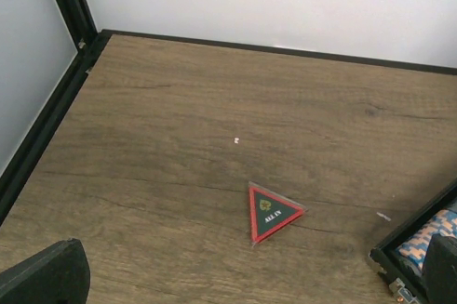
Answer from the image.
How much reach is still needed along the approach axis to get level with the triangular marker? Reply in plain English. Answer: About 23.4 cm, forward only.
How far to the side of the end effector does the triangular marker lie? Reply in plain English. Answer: It comes to 2.0 cm to the right.
